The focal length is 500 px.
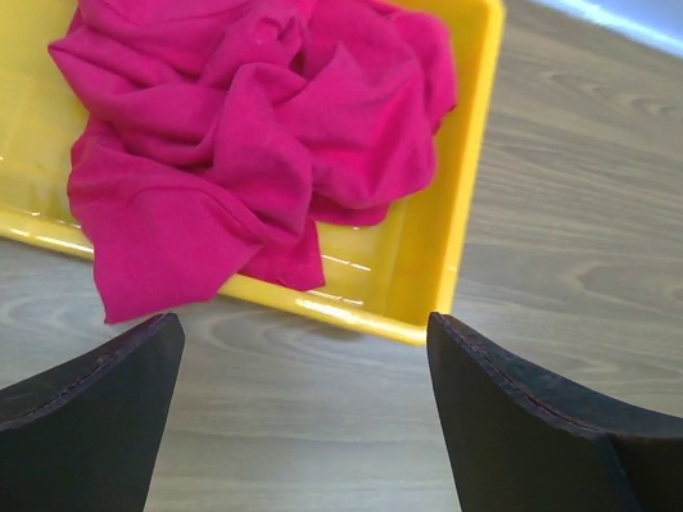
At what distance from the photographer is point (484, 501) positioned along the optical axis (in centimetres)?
9.9

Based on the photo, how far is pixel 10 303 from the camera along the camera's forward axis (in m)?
0.28

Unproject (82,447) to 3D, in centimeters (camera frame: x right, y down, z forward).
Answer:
(-4.6, 3.4, 8.7)

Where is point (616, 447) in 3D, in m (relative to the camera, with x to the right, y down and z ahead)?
(0.030, 0.021, 0.055)

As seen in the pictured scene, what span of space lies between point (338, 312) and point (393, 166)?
3.64 inches

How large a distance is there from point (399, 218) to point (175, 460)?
218 millimetres

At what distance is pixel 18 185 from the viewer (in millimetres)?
281

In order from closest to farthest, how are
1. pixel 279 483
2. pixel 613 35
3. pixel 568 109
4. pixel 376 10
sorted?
pixel 279 483 < pixel 376 10 < pixel 568 109 < pixel 613 35

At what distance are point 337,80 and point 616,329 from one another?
1.069 feet

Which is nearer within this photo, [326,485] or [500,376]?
[500,376]

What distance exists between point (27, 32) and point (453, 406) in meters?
0.32

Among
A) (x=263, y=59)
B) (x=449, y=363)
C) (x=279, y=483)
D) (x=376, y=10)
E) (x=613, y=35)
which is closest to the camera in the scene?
(x=449, y=363)

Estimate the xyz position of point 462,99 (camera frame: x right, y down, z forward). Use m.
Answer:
(0.081, -0.105, 0.341)

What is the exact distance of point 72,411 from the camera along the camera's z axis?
0.08m

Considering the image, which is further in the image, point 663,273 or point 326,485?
point 663,273

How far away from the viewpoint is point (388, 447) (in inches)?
13.56

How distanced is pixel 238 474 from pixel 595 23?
48.1 centimetres

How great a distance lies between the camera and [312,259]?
0.32m

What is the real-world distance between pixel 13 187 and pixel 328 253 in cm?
19.4

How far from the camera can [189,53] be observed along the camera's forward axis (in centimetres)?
26.4

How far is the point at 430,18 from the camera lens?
1.116ft

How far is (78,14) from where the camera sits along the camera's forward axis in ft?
0.93

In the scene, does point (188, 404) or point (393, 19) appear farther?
point (393, 19)
